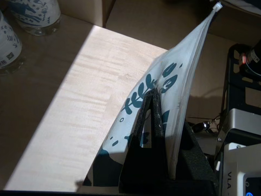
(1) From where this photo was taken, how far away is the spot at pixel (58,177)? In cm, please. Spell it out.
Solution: twenty-three centimetres
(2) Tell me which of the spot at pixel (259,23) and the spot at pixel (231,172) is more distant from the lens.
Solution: the spot at pixel (259,23)
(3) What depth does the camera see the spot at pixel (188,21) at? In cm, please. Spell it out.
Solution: one hundred fifty-two centimetres
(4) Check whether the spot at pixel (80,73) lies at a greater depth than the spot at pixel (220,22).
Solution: no
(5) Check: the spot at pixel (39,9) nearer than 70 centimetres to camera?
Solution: yes
